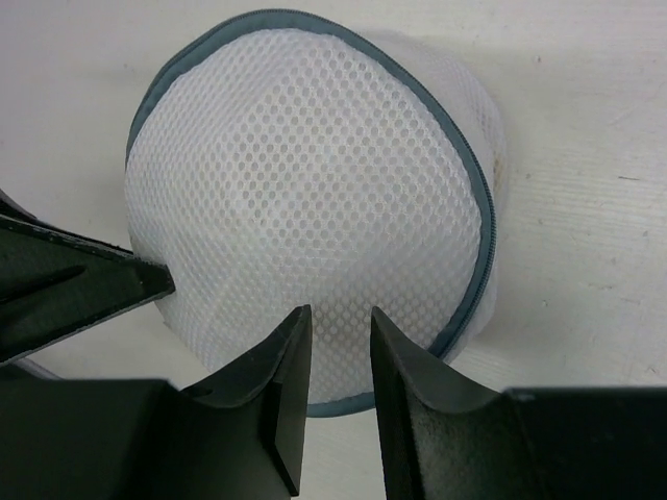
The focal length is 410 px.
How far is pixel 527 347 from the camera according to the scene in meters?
0.23

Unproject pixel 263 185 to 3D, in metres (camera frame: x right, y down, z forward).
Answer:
(-0.030, -0.027, 0.154)

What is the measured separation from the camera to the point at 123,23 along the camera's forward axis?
14.99 inches

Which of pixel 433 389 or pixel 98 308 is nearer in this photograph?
pixel 433 389

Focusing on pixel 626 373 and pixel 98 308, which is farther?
pixel 626 373

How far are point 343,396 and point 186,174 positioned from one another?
4.38 inches

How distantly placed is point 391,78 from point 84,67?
403mm

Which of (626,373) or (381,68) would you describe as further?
(626,373)

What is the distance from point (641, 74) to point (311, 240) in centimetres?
19.3

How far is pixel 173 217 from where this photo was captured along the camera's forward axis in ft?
0.56

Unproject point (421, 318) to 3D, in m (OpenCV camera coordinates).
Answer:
(0.030, 0.023, 0.154)

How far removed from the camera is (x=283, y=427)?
81 mm

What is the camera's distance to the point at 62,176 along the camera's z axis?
1.392 ft

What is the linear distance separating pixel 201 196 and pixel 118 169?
0.28m

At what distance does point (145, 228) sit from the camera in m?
0.18

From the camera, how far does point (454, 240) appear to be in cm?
14.5

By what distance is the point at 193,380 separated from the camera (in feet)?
1.13
